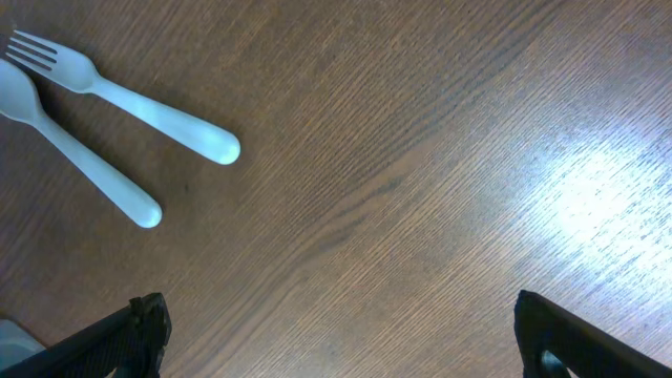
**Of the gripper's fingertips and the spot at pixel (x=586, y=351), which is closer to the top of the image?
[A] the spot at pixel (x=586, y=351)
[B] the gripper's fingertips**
B

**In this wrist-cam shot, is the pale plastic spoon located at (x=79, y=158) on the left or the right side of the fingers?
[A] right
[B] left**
B

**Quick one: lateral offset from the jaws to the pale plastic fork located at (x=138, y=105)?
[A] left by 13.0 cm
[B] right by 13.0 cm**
A

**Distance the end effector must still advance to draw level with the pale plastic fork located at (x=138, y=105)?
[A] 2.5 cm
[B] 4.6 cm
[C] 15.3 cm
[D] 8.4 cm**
C

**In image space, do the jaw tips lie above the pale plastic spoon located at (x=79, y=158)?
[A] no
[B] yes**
A

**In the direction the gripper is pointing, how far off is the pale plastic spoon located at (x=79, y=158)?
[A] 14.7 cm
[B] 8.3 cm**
A

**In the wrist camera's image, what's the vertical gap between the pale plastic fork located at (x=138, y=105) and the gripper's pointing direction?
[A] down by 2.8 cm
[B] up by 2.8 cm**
B

